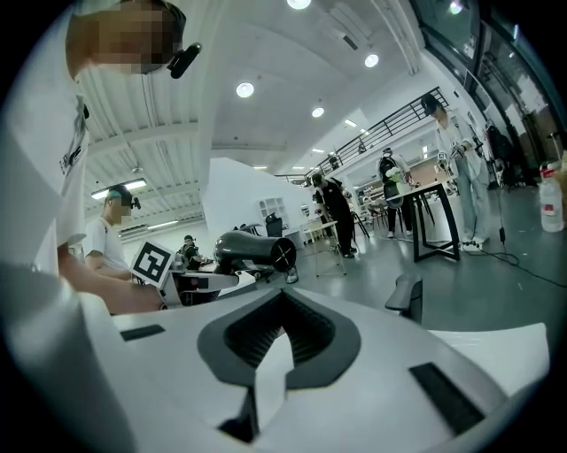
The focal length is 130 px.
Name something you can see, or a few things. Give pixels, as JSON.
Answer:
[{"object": "hair dryer", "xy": [252, 249]}, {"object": "matte black faucet", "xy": [405, 297]}]

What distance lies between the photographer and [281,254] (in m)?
0.183

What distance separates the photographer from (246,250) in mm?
214

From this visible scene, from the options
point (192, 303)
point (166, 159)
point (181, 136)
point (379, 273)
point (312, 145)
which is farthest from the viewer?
point (312, 145)

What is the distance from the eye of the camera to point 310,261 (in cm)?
246.5

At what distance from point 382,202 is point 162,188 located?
583.5 centimetres

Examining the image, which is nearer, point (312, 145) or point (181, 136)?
point (181, 136)

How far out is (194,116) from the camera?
4.345ft

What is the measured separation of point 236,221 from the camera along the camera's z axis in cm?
329.9

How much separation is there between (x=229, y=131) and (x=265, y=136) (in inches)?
66.07

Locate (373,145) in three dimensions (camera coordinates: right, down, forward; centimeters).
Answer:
(378.7, -340.0, 455.2)

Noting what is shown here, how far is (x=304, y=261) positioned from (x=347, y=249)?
87.3 centimetres

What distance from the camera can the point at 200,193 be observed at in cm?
294.0

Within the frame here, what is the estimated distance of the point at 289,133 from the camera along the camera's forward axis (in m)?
5.617

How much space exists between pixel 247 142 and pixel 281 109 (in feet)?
7.105

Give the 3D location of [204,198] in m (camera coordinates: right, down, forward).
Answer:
(-1.954, -0.656, 2.948)

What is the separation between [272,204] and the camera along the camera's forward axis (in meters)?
4.123

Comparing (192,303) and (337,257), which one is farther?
(337,257)
